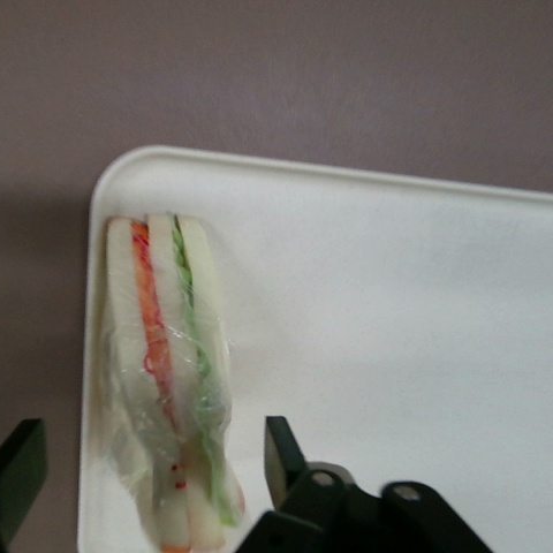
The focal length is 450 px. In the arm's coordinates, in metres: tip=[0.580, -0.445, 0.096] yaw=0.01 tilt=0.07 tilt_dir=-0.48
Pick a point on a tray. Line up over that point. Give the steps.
Tray: at (402, 310)
Spot straight below the gripper: (182, 409)
Error right in the picture ≈ 0.125 m
Error up in the picture ≈ 0.016 m
Picture right, in the arm's axes = (cos(yaw), sin(yaw)) = (cos(0.01), sin(0.01)) = (1.000, 0.010)
Picture up, in the arm's axes = (-sin(yaw), cos(yaw)) = (-0.010, 1.000)
Move = error right × picture right + error up × picture up = 0.125 × (1.000, 0.010) + 0.016 × (-0.010, 1.000) = (0.125, 0.017) m
Goal = tip + move = (0.580, -0.445) + (0.125, 0.017) = (0.705, -0.428) m
Distance to move = √(0.125² + 0.017²) = 0.126 m
Lined up to begin with (within 0.02 m)? 0.126 ≥ 0.02, so no
